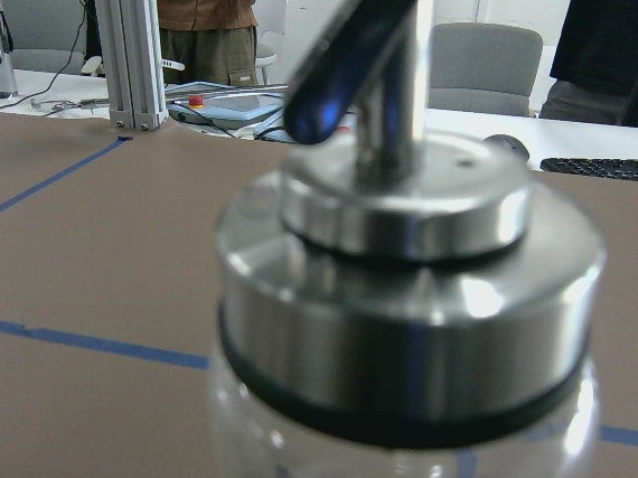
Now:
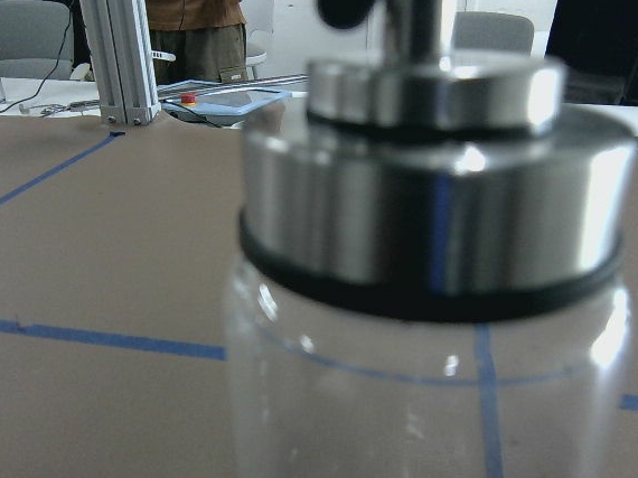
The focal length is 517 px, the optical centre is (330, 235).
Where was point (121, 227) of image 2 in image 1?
[124, 235]
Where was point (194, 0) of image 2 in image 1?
[207, 1]
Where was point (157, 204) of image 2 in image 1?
[159, 212]
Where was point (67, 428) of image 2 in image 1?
[65, 429]
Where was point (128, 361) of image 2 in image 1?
[124, 367]
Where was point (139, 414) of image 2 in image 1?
[132, 420]
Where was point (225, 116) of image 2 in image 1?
[231, 121]
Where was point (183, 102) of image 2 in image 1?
[190, 104]
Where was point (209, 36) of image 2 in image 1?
[220, 37]
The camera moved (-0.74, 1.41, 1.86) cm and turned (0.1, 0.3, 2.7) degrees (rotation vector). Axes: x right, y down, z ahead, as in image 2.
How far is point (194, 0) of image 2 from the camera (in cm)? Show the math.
Match in image 1: (207, 1)
Lens distortion: small
Without the rotation = (207, 1) rotated by (-0.1, -0.3, -2.7) degrees = (193, 8)
Shift in y = 8 - 0 = 8 px, too small to triangulate
Estimated depth ≈ 150.2 cm
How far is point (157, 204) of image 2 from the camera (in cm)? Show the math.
Match in image 1: (159, 212)
Lens distortion: small
Without the rotation = (159, 212) rotated by (-0.1, -0.3, -2.7) degrees = (155, 221)
Shift in y = 221 - 204 = 17 px
Pixels from centre = 221 - 235 = -14 px
Depth = (focal length × move down - pixels from centre × move ahead) / shift = (517 × 1.41 - (-14) × 1.86) / 17 = (728.97 - (-26.04)) / 17 = 755.01 / 17 = 44.4 cm
